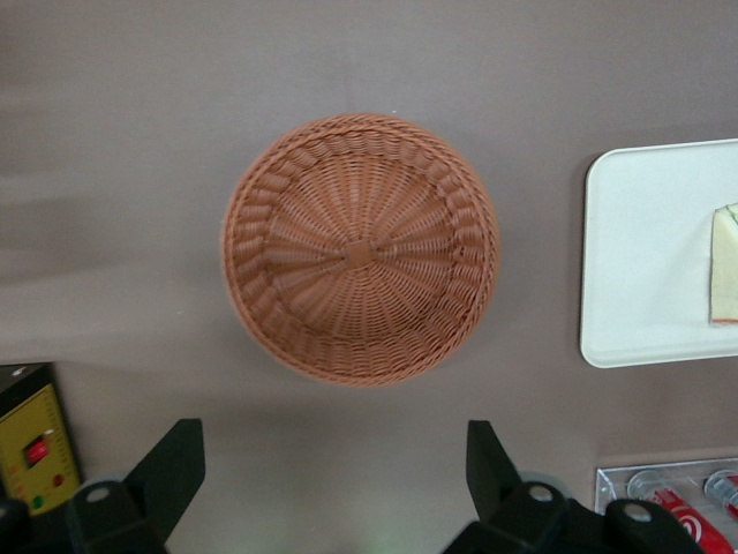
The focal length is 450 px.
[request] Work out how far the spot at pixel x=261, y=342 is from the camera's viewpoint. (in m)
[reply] around 0.493 m
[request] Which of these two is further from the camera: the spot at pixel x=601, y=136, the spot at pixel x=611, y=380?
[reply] the spot at pixel x=611, y=380
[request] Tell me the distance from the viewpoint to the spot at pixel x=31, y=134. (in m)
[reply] around 0.484 m
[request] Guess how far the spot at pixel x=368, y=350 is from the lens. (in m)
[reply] around 0.534 m
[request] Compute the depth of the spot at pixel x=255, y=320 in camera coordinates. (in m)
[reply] around 0.492 m
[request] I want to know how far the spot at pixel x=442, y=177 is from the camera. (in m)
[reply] around 0.471 m
